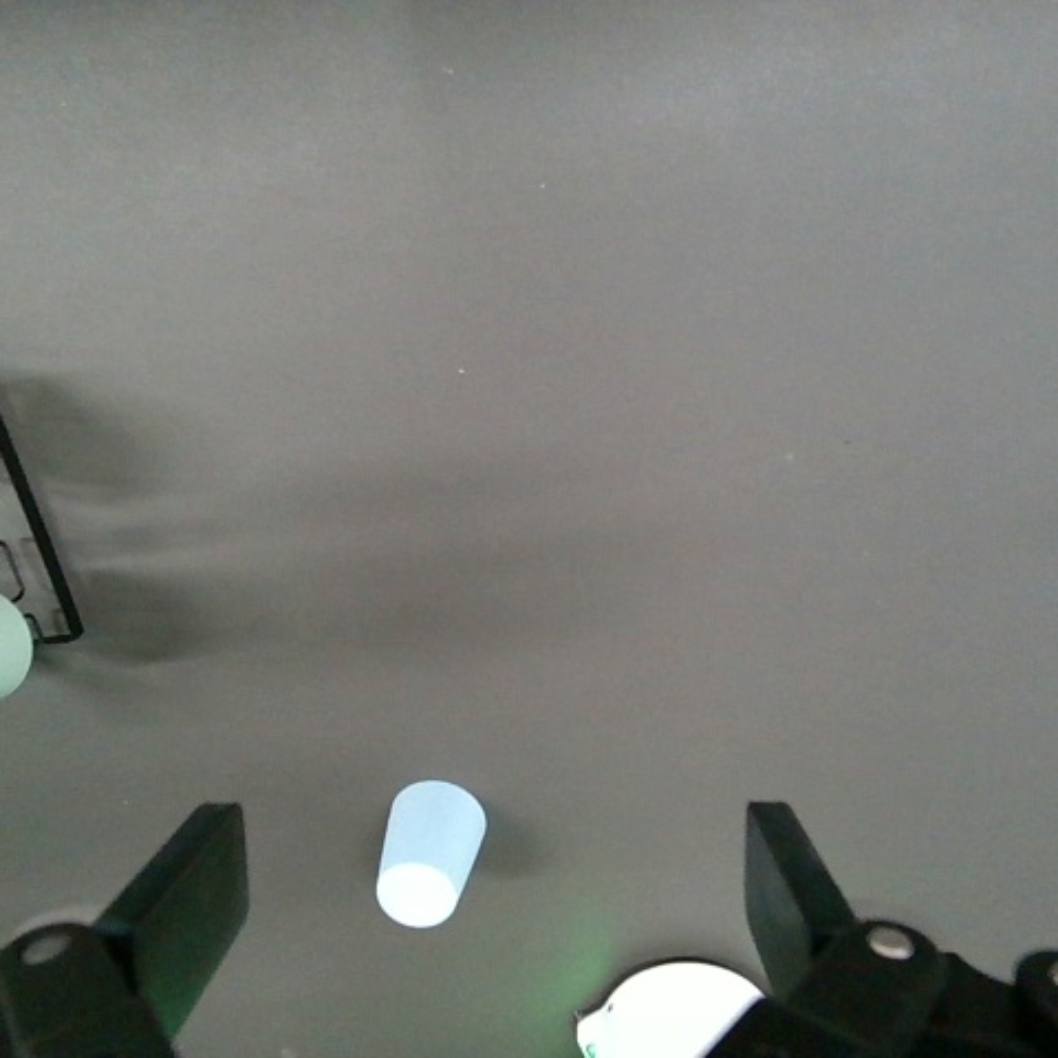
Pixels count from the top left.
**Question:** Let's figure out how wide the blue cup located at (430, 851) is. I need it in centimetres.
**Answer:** approximately 6.6 cm

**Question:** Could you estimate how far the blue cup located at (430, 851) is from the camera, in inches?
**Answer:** approximately 23.3 in

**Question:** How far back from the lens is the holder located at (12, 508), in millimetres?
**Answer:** approximately 601 mm

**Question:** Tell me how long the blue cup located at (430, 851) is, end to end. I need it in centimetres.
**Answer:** approximately 10.6 cm

